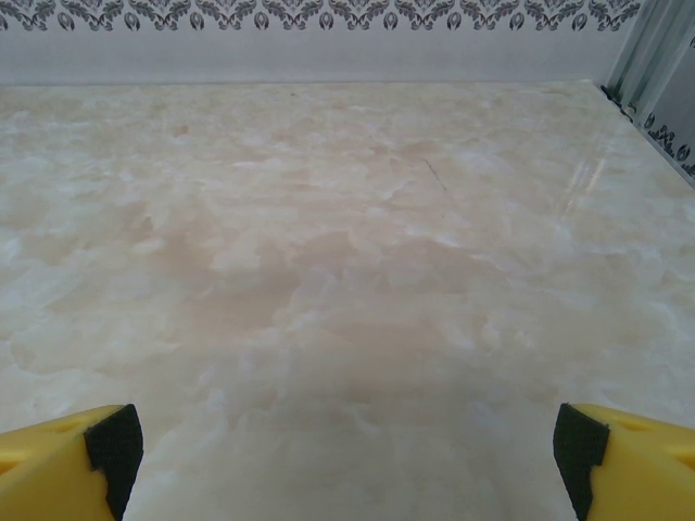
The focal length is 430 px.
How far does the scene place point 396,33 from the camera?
400 millimetres

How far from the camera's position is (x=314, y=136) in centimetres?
33.3

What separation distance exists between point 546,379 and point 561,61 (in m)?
0.360

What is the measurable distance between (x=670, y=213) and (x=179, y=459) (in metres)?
0.318

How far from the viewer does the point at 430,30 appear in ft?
1.312

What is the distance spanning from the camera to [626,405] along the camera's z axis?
186mm

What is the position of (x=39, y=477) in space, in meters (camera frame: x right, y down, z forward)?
(-0.047, 0.032, 0.064)

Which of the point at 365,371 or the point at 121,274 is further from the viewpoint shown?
the point at 121,274

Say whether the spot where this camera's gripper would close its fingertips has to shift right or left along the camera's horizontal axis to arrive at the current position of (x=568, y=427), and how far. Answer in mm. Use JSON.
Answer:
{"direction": "right", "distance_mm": 46}

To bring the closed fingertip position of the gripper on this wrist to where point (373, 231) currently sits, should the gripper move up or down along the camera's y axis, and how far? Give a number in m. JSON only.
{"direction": "up", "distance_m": 0.056}

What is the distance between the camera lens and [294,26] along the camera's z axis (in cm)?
39.2

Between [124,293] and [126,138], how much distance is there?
0.163 meters

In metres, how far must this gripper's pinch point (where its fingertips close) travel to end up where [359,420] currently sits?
0.092

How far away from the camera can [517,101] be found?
0.379 metres

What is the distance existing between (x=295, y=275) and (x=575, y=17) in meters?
0.376

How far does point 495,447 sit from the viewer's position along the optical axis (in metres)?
0.173

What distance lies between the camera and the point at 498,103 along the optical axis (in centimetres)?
37.5

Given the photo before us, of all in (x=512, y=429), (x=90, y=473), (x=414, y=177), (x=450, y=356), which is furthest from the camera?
(x=414, y=177)

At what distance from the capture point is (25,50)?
1.303 ft

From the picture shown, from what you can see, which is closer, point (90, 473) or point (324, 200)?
point (90, 473)

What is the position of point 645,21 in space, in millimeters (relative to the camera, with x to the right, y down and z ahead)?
(278, -228, 395)

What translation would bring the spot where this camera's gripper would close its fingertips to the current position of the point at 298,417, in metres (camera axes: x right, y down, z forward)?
(-0.022, 0.029, 0.088)

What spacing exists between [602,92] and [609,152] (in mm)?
109

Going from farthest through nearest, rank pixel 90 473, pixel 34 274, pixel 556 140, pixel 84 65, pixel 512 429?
pixel 84 65 → pixel 556 140 → pixel 34 274 → pixel 512 429 → pixel 90 473

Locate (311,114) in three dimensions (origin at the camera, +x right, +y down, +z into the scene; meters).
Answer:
(-0.031, -0.126, 0.356)

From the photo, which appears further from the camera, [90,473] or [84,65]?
[84,65]

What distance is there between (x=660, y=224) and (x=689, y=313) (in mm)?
73
